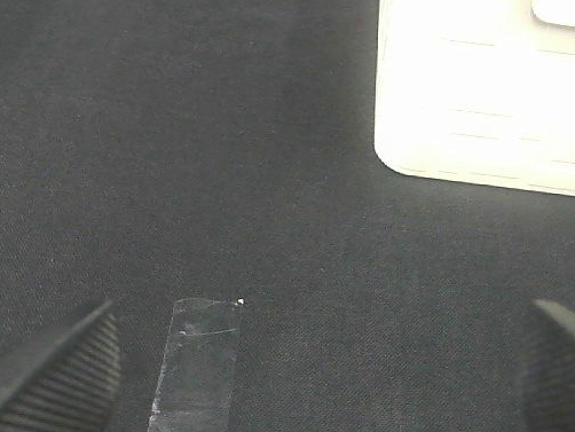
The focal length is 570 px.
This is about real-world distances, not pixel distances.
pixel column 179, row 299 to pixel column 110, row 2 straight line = 14 inches
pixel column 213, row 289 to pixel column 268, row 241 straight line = 2 inches
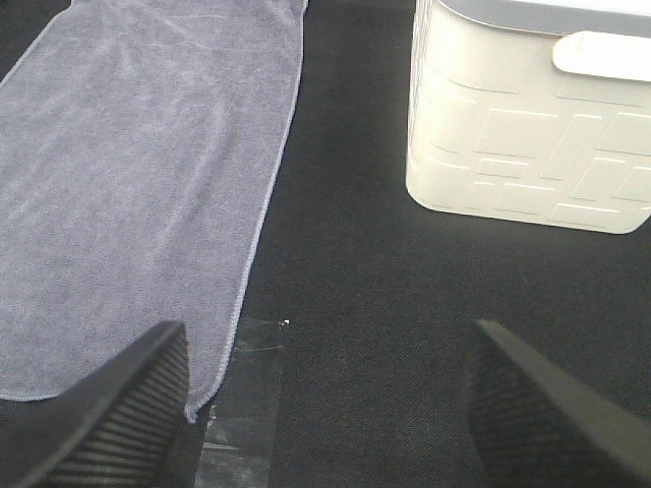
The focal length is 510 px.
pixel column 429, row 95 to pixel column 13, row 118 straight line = 16 inches
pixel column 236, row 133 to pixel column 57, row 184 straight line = 7 inches
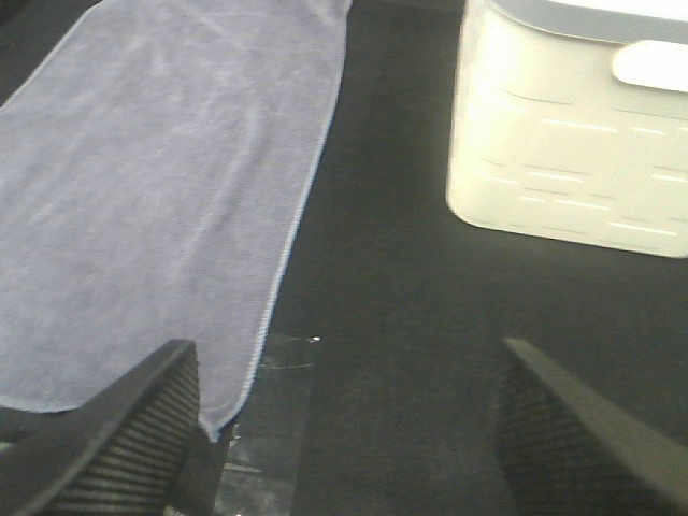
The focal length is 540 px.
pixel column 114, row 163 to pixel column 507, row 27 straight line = 14 inches
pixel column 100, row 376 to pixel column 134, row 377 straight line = 12 inches
